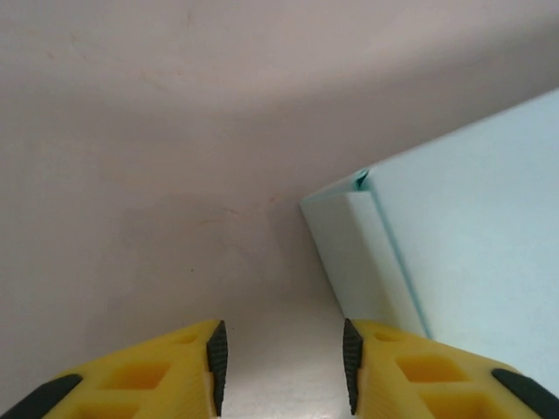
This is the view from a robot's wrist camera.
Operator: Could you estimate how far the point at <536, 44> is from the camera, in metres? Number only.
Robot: 0.152
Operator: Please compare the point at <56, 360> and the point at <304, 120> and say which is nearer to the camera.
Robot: point at <56, 360>
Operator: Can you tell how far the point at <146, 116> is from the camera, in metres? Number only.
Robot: 0.104
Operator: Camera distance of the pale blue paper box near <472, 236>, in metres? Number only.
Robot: 0.087
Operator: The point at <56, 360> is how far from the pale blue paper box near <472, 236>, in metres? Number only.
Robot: 0.117
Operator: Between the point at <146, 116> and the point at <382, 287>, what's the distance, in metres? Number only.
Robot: 0.084
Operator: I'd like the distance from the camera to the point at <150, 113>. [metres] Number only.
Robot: 0.105
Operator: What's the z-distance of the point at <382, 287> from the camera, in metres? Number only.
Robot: 0.085
